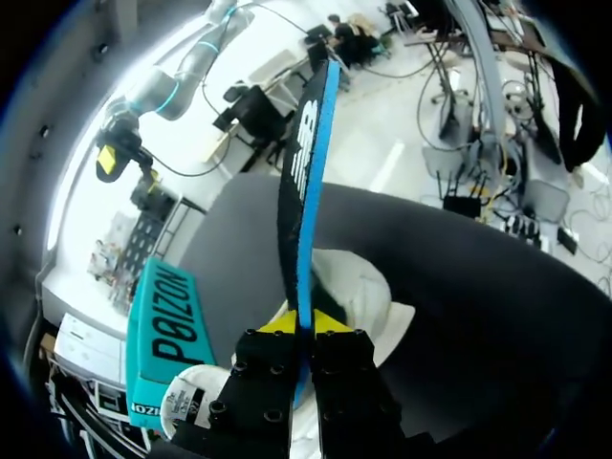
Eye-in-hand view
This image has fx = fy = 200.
Query: Is it the shoe seen at (x=354, y=287) or the insole seen at (x=306, y=191) that's closer to the camera? Reply in plain English.
Result: Closer: the insole
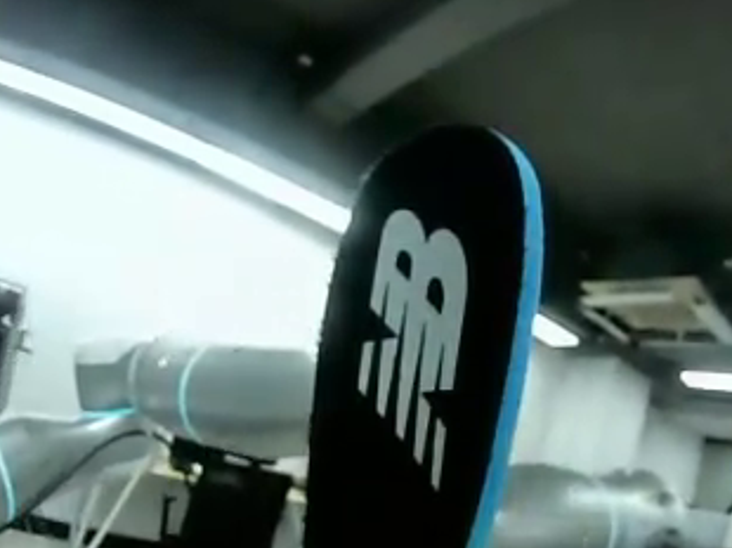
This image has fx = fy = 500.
Query: Is it the spot at (x=560, y=442) or the spot at (x=329, y=64) that's closer to the camera? Reply in plain English.
Result: Closer: the spot at (x=329, y=64)
